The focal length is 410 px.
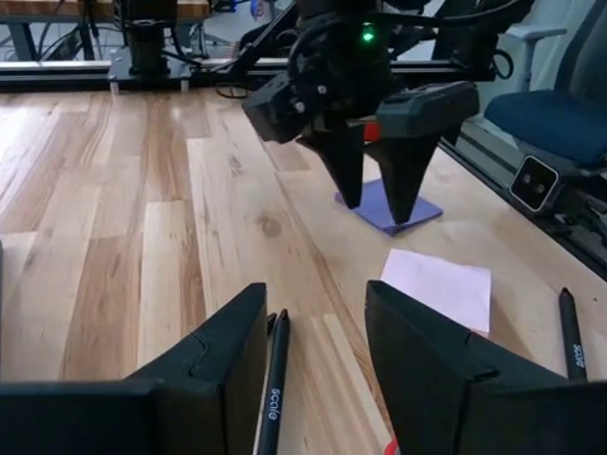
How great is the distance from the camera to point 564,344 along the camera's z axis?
0.283m

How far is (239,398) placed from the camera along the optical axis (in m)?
0.069

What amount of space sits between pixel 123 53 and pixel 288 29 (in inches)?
11.76

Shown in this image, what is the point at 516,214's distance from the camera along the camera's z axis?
42.0 cm

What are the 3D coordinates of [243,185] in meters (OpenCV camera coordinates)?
(-0.064, -0.044, 0.429)

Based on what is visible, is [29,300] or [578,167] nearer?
[29,300]

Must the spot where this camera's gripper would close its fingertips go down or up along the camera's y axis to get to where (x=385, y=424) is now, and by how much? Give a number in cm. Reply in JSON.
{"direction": "down", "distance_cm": 8.9}

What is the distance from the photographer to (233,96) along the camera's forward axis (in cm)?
64.5

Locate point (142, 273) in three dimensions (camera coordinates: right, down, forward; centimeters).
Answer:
(-12.4, 3.5, 30.8)

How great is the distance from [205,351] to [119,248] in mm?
297

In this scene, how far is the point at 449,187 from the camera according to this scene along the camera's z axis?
1.498 feet

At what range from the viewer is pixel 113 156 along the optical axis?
46.1 centimetres

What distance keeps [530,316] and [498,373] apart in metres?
0.284

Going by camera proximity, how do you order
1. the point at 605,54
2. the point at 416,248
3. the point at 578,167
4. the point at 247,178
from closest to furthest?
the point at 416,248 < the point at 247,178 < the point at 578,167 < the point at 605,54

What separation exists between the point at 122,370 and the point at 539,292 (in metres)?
0.309

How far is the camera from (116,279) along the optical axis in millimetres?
300

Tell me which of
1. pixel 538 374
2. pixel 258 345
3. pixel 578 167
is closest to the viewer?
pixel 538 374

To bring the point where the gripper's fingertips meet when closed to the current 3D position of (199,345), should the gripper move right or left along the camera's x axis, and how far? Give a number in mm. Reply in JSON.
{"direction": "left", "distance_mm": 23}

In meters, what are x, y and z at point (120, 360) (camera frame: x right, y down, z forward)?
(-0.113, 0.082, 0.245)

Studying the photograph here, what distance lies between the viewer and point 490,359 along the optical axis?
0.066 m

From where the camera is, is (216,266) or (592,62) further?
(592,62)

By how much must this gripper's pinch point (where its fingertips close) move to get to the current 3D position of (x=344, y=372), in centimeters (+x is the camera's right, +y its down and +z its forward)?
(2.0, 6.9, 14.3)

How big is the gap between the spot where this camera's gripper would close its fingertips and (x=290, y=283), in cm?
20.6

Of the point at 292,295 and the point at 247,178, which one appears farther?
the point at 247,178

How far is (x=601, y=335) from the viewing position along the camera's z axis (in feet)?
0.970

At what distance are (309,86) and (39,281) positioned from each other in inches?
9.54

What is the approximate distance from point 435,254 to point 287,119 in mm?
173
